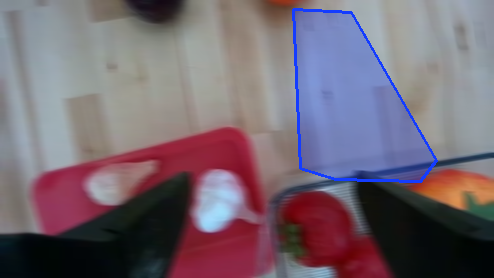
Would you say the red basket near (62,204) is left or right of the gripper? Left
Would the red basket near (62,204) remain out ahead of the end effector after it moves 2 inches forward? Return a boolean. True
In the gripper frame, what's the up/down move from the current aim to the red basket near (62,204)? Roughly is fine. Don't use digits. Down: three inches
